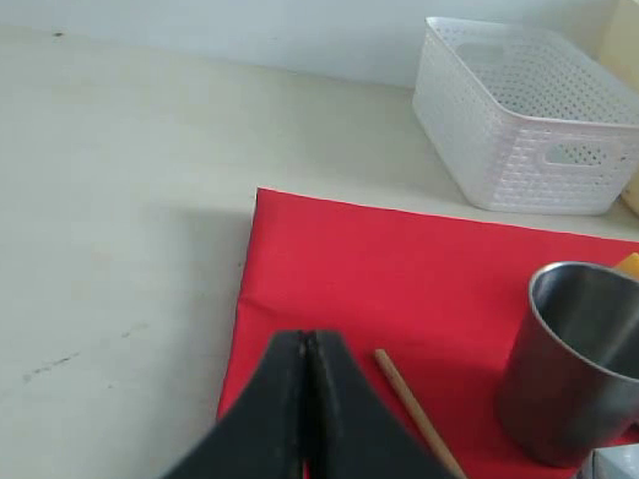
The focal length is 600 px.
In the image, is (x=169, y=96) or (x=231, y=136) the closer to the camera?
(x=231, y=136)

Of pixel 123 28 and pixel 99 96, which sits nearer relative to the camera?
pixel 99 96

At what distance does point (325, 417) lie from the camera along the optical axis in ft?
0.28

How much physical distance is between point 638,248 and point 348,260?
22.6 cm

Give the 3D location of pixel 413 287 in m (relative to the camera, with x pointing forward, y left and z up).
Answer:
(0.391, -0.061, -0.031)

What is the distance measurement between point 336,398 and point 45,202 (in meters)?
0.38

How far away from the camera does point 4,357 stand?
31.4 centimetres

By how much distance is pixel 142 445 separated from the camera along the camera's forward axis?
0.29 m

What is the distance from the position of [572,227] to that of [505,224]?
0.08 meters

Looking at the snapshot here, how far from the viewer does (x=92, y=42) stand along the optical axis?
63.6 centimetres

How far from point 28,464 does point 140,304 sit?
107 mm

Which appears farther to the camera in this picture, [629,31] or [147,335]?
[629,31]

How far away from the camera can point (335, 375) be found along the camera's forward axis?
0.319ft

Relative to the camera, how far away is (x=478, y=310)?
15.31 inches

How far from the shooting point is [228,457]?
74 mm

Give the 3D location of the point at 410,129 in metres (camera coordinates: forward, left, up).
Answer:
(0.593, -0.089, 0.109)

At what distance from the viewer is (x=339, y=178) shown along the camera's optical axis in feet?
1.64

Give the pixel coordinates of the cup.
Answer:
[595,358]
